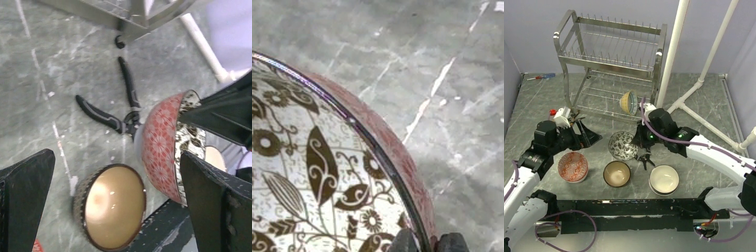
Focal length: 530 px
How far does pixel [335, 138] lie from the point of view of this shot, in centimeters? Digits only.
17.5
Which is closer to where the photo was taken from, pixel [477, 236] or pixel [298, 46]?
pixel [477, 236]
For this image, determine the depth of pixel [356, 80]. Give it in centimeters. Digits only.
32.7
